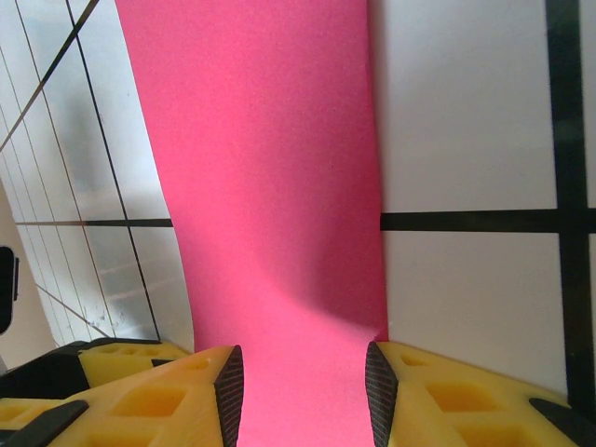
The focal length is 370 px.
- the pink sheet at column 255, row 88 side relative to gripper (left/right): left
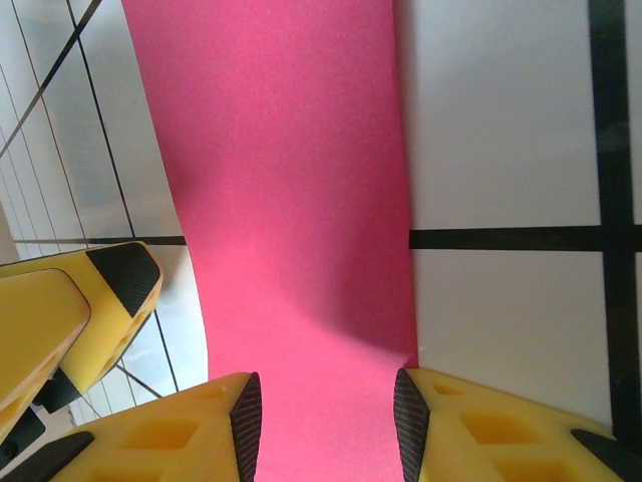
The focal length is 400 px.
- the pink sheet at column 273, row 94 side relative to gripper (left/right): left
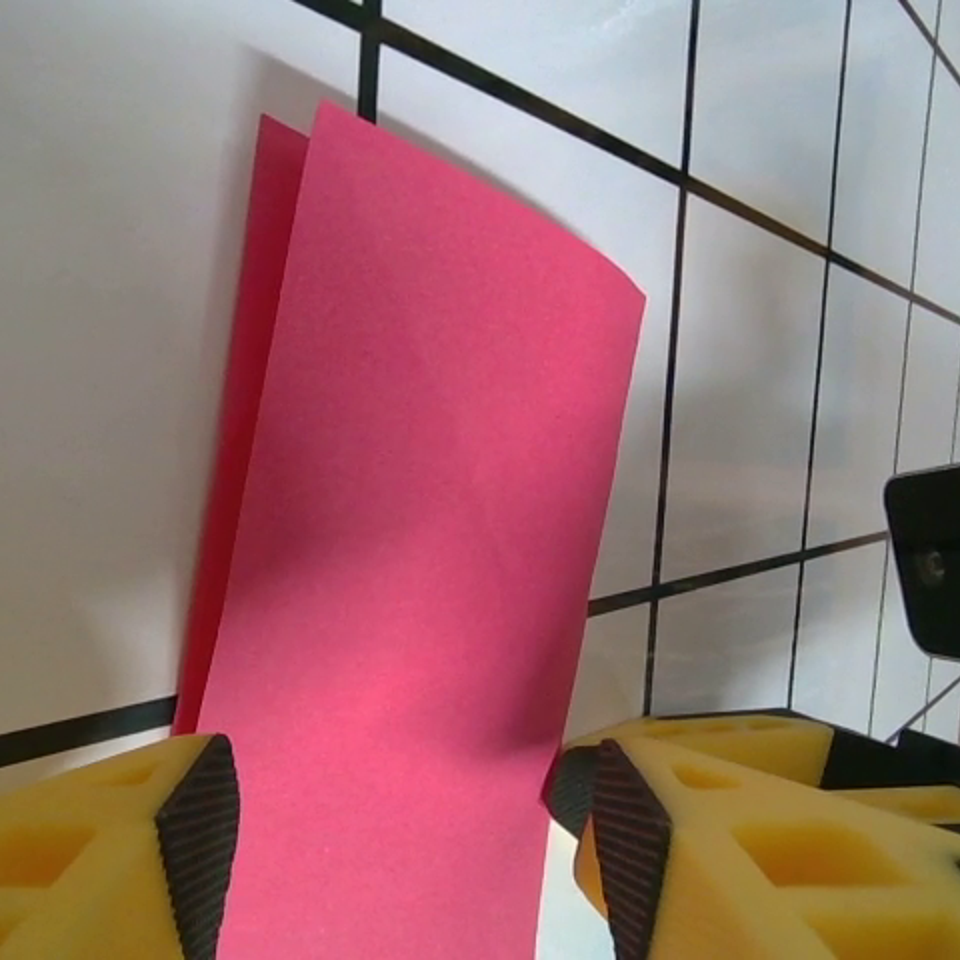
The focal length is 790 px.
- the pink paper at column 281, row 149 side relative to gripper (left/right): left
